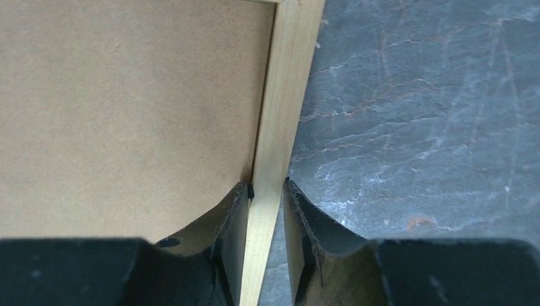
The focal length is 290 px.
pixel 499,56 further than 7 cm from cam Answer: Yep.
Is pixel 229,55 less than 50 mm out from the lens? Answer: Nope.
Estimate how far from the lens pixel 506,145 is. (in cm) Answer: Roughly 15.8 cm.
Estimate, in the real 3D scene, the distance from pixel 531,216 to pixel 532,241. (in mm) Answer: Roughly 30 mm.
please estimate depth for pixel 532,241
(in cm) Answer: Roughly 21.0 cm.
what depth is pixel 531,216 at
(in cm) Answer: Roughly 19.4 cm.
